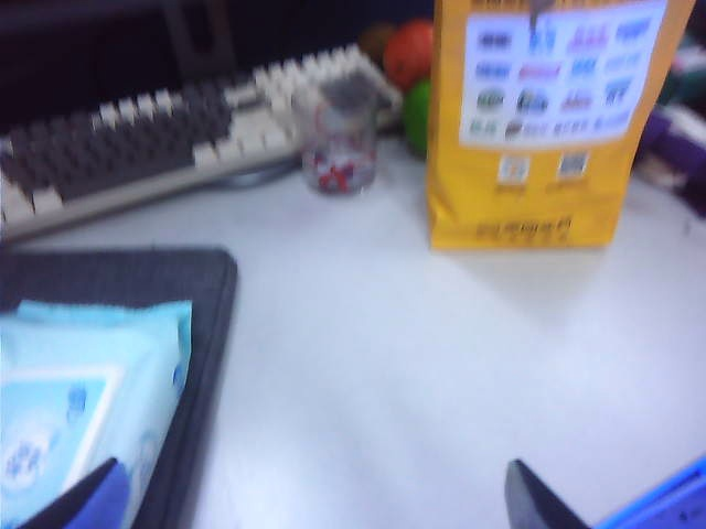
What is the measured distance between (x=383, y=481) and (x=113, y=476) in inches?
8.94

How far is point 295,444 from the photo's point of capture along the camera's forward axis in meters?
0.308

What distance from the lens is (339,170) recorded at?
0.473 meters

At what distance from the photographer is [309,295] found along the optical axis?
0.398m

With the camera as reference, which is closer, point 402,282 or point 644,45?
point 644,45

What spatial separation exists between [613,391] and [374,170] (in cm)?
29.2

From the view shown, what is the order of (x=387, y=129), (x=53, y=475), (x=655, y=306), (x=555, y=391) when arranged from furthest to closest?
1. (x=387, y=129)
2. (x=655, y=306)
3. (x=555, y=391)
4. (x=53, y=475)

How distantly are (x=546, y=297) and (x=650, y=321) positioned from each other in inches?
2.86

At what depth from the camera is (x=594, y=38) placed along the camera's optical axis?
29.3 centimetres

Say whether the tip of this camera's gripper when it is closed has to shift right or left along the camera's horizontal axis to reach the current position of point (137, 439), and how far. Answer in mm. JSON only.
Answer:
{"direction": "left", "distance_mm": 101}

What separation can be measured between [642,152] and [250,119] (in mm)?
389

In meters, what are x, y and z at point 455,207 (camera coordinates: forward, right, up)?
(0.394, 0.073, 0.046)

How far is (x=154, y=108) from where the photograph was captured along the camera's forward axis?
529mm

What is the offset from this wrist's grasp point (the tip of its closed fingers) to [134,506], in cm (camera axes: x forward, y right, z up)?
(14.7, -10.1, -7.8)

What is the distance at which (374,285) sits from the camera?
1.324ft

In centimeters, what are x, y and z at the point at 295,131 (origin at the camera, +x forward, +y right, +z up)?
(51.5, -6.9, 13.8)

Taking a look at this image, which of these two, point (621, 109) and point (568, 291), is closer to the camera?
point (621, 109)

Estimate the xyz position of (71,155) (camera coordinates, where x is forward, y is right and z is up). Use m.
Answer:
(0.479, -0.277, 0.105)

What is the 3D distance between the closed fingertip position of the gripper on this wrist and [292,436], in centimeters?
23.0

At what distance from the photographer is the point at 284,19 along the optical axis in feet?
1.985

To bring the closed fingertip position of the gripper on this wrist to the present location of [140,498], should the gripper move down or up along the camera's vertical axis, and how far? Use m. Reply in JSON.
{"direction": "down", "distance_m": 0.078}

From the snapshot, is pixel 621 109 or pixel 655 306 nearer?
pixel 621 109

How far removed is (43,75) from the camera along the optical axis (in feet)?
1.768

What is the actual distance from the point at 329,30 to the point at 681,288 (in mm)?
495

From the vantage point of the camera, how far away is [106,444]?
23.9 cm

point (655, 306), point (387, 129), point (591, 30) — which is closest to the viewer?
point (591, 30)

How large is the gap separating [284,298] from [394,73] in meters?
0.308
